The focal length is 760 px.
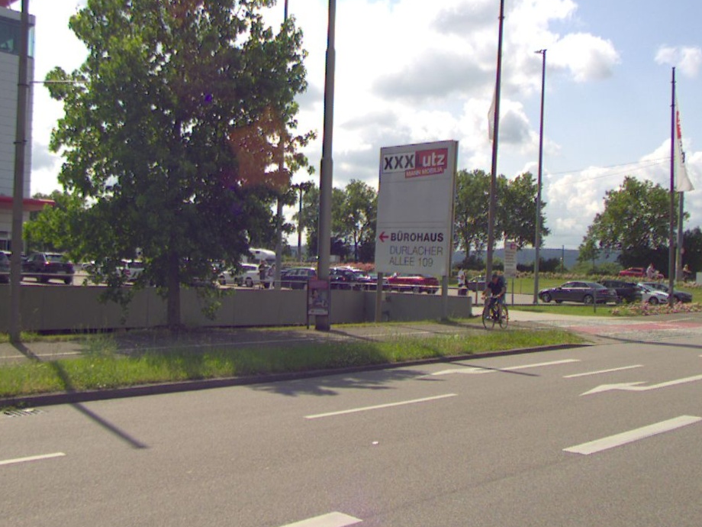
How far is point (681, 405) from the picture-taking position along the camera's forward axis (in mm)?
9952

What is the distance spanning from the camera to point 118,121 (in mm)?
17687

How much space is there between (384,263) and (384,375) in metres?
13.9

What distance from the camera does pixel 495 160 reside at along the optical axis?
26.2 meters

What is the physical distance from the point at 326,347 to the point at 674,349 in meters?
9.11

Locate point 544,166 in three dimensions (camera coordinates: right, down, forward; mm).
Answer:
(10255, -5027, 42747)

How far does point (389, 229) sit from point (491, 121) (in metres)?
5.07

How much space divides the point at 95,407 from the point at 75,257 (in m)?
8.81

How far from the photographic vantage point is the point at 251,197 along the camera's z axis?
51.6 feet

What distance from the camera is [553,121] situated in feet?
143

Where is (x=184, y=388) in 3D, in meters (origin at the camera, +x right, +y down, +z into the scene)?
(-2.40, 1.73, 10.66)

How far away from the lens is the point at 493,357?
626 inches

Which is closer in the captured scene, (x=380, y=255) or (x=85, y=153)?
(x=85, y=153)

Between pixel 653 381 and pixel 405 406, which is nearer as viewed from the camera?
pixel 405 406

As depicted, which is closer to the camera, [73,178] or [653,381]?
[653,381]

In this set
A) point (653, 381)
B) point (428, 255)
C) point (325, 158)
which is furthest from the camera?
point (428, 255)

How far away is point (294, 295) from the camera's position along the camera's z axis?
28.5 metres

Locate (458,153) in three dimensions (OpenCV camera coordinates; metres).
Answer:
(3.35, -3.36, 24.98)

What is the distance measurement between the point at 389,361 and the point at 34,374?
6.69 m

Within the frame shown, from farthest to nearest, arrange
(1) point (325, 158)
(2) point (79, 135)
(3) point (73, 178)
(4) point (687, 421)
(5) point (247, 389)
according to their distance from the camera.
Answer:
1. (1) point (325, 158)
2. (2) point (79, 135)
3. (3) point (73, 178)
4. (5) point (247, 389)
5. (4) point (687, 421)

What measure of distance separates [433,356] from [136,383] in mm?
6660

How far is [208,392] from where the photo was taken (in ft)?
34.1

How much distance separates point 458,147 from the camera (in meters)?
25.0
